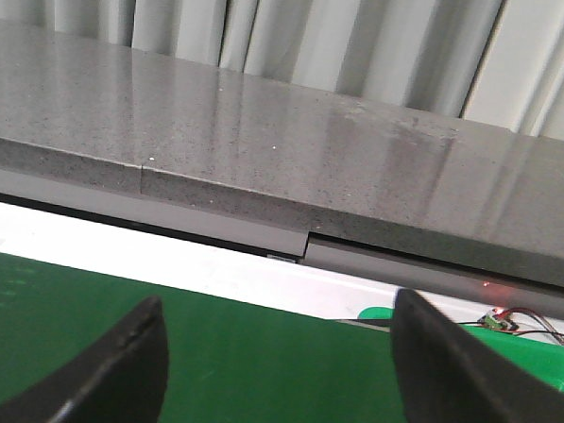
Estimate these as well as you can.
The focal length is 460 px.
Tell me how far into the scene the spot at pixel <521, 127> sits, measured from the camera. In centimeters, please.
113.1 centimeters.
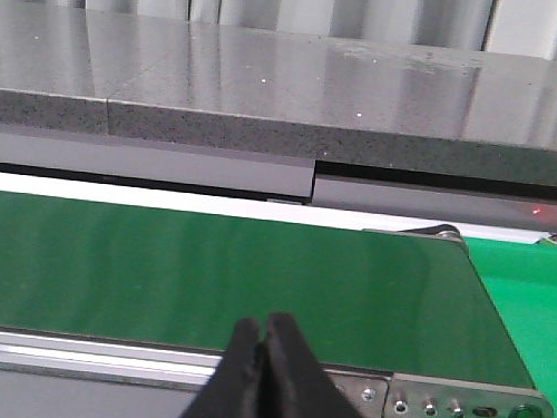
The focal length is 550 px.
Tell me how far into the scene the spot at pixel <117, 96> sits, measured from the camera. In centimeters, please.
58.0 centimeters.
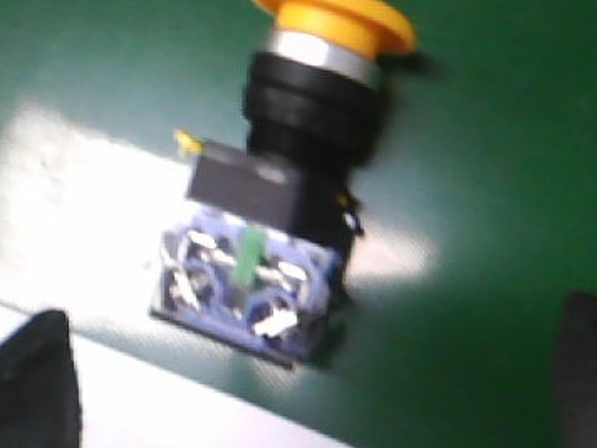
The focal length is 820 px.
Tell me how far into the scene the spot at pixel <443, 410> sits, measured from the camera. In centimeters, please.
19.4 centimeters.
